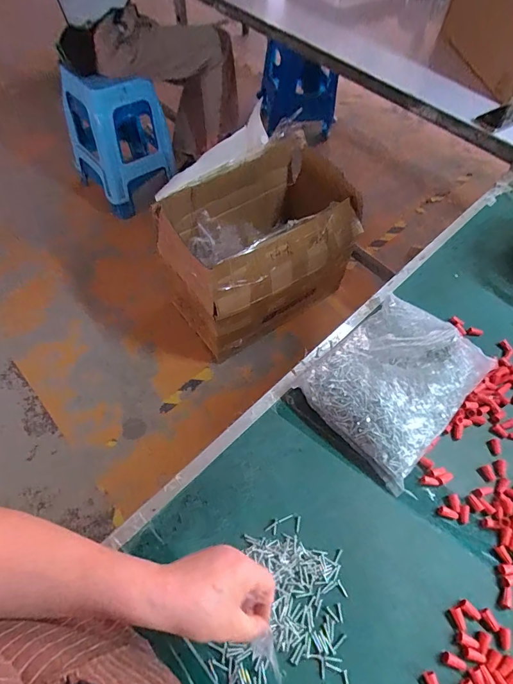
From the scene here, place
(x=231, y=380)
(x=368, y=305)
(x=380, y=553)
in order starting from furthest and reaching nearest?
1. (x=231, y=380)
2. (x=368, y=305)
3. (x=380, y=553)

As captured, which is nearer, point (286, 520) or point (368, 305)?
point (286, 520)

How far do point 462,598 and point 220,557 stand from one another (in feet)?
1.031

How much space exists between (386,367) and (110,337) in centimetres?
123.5

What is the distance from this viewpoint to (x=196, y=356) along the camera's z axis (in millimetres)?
1488

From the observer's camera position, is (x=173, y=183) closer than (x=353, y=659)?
No

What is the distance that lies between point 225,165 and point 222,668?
1310mm

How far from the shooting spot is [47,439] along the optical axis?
1321mm

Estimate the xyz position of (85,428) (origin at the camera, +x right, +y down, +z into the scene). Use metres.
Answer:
(-0.614, 0.312, 1.393)

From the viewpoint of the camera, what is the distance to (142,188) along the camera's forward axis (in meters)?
1.818

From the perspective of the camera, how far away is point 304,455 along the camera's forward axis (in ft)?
1.816

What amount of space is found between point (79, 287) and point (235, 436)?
131.2 centimetres

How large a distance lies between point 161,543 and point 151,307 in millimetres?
1165

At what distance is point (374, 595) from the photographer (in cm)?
46.5

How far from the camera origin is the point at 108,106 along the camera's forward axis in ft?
5.011

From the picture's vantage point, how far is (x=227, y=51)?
1609 mm

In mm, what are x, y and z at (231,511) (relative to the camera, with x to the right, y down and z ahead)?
(-33, 223, 512)

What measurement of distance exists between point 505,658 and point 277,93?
2.495 meters

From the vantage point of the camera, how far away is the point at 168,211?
1302 mm

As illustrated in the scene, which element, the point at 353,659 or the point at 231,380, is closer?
the point at 353,659

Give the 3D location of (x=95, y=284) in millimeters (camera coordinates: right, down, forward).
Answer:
(-668, -238, 1605)

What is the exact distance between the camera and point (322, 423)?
0.578m

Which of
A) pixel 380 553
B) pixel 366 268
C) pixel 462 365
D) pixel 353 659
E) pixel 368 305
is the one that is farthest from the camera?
pixel 366 268
